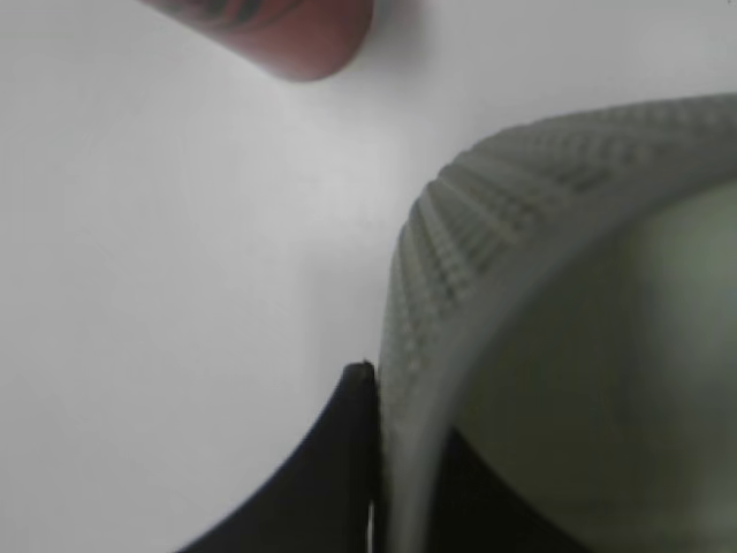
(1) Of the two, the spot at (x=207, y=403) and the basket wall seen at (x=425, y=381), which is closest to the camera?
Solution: The basket wall seen at (x=425, y=381) sits closer.
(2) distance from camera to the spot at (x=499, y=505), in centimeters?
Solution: Looks like 7.1 centimeters.
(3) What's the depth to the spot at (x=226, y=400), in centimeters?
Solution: It's about 25.5 centimeters away.
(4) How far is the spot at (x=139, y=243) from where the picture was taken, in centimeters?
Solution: That's 24.1 centimeters.
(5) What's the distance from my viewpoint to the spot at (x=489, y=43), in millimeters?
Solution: The depth is 220 millimeters.
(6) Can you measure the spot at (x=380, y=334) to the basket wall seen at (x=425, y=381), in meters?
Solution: 0.147 meters or so.
